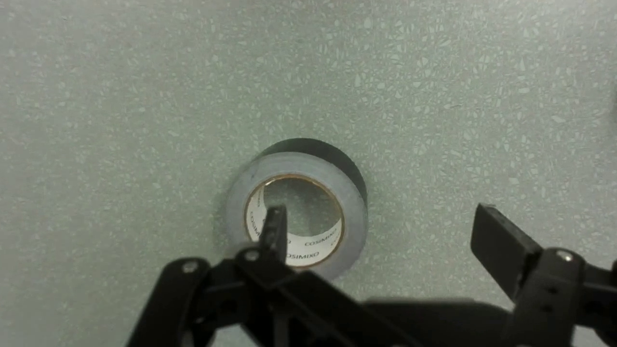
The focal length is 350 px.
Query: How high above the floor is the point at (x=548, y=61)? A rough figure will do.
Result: Roughly 0 cm.
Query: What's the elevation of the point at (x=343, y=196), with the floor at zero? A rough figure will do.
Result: Roughly 5 cm.
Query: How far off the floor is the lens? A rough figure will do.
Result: Roughly 30 cm.
